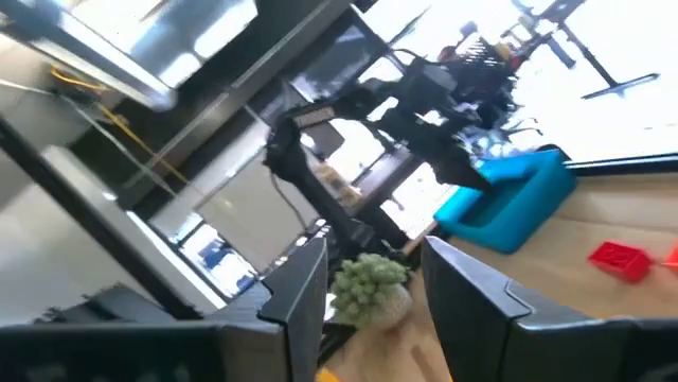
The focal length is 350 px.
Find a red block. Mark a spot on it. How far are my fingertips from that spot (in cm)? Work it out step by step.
Where the fingertips would meet: at (377, 251), depth ~ 10.9 cm
Red block: at (622, 260), depth ~ 35.4 cm
Forward = object depth - fingertip depth = 35.4 - 10.9 = 24.5 cm
Right of the fingertips ~ 27.8 cm
Down from the fingertips ~ 5.2 cm
Straight-line distance = sqrt(forward**2 + right**2 + down**2) = sqrt(24.5**2 + 27.8**2 + 5.2**2) = 37.4 cm
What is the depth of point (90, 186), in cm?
316.1
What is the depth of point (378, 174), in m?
1.325
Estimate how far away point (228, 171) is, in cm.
331.6
